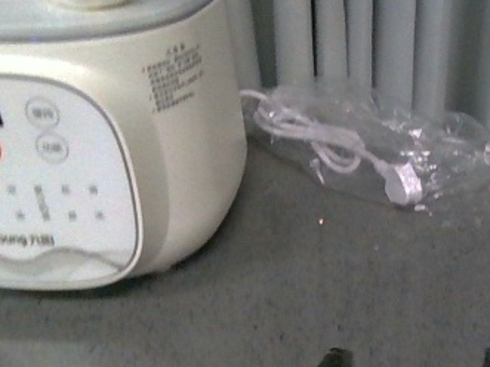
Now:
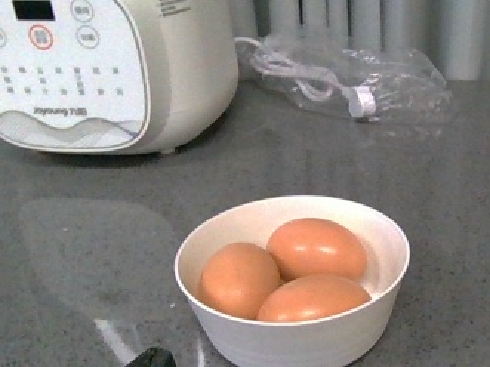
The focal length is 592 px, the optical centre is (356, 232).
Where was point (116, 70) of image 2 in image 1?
[94, 189]
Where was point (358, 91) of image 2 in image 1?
[401, 172]
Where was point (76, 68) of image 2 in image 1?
[37, 187]
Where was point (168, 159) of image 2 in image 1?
[163, 280]
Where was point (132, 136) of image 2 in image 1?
[118, 269]
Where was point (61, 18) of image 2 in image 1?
[12, 123]
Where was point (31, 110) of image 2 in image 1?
out of view
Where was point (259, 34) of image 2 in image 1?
[264, 82]
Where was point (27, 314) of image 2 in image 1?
out of view
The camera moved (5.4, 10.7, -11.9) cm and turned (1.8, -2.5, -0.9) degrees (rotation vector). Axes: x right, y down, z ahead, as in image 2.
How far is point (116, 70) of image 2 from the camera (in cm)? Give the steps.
Same point in image 1: (94, 189)
Lens distortion: small
Corrected for the turn = (94, 189) rotated by (-1.8, 2.5, 0.9) degrees = (125, 204)
Parallax in y = 204 - 70 = 134 px
Pixels from centre = 204 - 232 = -28 px
Depth = (focal length × move down - pixels from centre × move ahead) / parallax = (592 × 10.7 - (-28) × (-11.9)) / 134 = (6334.4 - 333.2) / 134 = 6001.2 / 134 = 44.8 cm
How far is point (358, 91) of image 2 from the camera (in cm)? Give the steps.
Same point in image 1: (401, 172)
Lens distortion: small
Corrected for the turn = (401, 172) rotated by (-1.8, 2.5, 0.9) degrees = (428, 191)
Parallax in y = 191 - 91 = 100 px
Pixels from centre = 191 - 232 = -41 px
Depth = (focal length × move down - pixels from centre × move ahead) / parallax = (592 × 10.7 - (-41) × (-11.9)) / 100 = (6334.4 - 487.9) / 100 = 5846.5 / 100 = 58.5 cm
